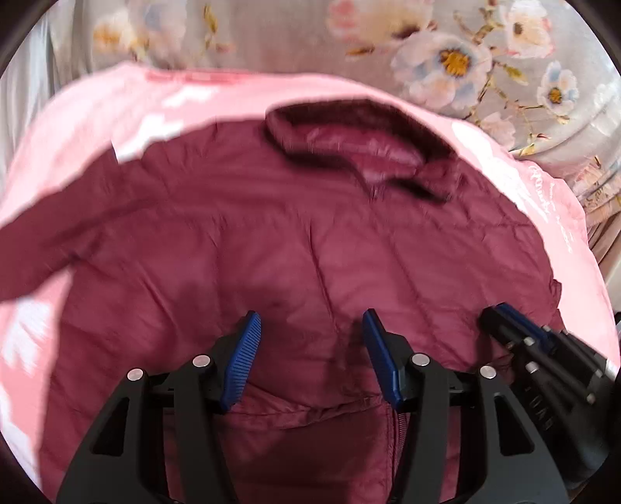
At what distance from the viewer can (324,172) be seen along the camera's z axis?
0.24m

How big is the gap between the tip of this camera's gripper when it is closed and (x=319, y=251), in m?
0.06

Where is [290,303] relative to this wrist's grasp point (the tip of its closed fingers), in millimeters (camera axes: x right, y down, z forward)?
(-12, -3, 15)

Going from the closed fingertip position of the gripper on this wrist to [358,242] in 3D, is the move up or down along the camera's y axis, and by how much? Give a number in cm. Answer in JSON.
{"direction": "up", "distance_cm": 4.1}

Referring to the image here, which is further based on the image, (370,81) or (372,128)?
(370,81)

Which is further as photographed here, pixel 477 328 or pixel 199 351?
pixel 477 328

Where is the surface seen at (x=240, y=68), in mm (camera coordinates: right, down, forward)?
(-147, -383, 375)

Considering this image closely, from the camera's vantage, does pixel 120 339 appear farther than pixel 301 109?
No

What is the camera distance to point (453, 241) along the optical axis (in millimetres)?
191

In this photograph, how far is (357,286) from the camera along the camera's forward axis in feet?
0.49

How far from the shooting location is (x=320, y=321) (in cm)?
13.8

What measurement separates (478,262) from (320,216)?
0.15 metres

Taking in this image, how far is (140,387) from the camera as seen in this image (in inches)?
2.14

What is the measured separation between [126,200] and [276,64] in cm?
39.5

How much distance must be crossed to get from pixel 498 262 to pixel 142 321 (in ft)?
0.99

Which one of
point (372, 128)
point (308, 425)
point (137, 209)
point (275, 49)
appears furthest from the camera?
point (275, 49)

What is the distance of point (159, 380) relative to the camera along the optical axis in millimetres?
66

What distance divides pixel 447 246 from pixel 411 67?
404mm

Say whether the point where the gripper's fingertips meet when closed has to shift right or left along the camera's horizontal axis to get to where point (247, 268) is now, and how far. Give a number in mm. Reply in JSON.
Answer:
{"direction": "left", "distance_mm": 42}

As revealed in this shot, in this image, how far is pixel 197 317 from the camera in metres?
0.13

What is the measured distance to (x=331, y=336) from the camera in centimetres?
13.1

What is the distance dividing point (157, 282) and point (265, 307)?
0.259 feet

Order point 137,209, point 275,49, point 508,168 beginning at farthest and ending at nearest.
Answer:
1. point 508,168
2. point 275,49
3. point 137,209

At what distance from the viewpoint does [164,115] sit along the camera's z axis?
0.961ft

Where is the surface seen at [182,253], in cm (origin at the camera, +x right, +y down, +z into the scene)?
(-9.3, 0.1, 15.6)

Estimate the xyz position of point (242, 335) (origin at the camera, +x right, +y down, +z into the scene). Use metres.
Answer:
(-0.029, 0.036, 0.095)

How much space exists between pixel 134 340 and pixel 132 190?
15.2cm
